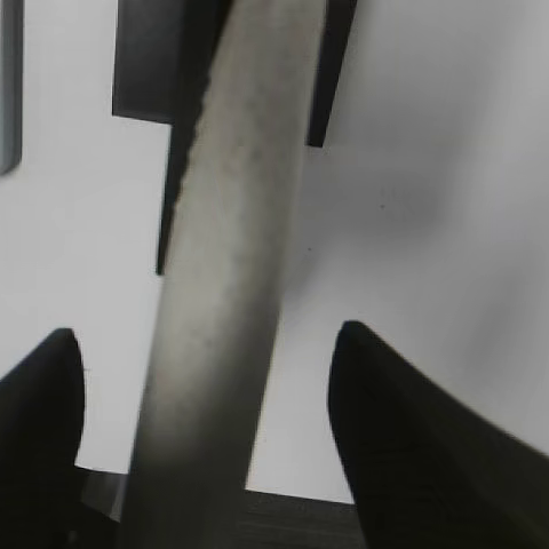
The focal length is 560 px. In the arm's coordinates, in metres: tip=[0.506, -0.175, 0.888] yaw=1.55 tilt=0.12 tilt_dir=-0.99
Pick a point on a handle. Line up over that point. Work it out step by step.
Handle: pixel (233, 207)
Where the gripper would land: (208, 371)
Offset right in the picture ≈ 0.005 m
Offset up in the picture ≈ 0.049 m
Picture right, in the arm's axes = (cos(yaw), sin(yaw)) = (cos(1.55), sin(1.55)) = (0.021, 1.000)
Picture up, in the arm's axes = (-sin(yaw), cos(yaw)) = (-1.000, 0.021)
Move = offset right × picture right + offset up × picture up = 0.005 × (0.021, 1.000) + 0.049 × (-1.000, 0.021) = (-0.049, 0.006) m
Goal = tip + move = (0.506, -0.175) + (-0.049, 0.006) = (0.457, -0.169) m
Length of the move = √((-0.049)² + 0.006²) = 0.049 m
Lined up before moving (within 0.02 m)? 0.049 ≥ 0.02, so no
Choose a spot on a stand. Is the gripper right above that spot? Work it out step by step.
Stand: pixel (146, 57)
Where the gripper would land: (208, 371)
Offset right in the picture ≈ -0.029 m
Offset up in the picture ≈ 0.047 m
Picture right, in the arm's axes = (cos(yaw), sin(yaw)) = (cos(1.55), sin(1.55)) = (0.021, 1.000)
Picture up, in the arm's axes = (-sin(yaw), cos(yaw)) = (-1.000, 0.021)
Move = offset right × picture right + offset up × picture up = -0.029 × (0.021, 1.000) + 0.047 × (-1.000, 0.021) = (-0.048, -0.028) m
Goal = tip + move = (0.506, -0.175) + (-0.048, -0.028) = (0.458, -0.203) m
Length of the move = √((-0.048)² + (-0.028)²) = 0.056 m
Lined up (within 0.02 m)? 0.056 ≥ 0.02, so no
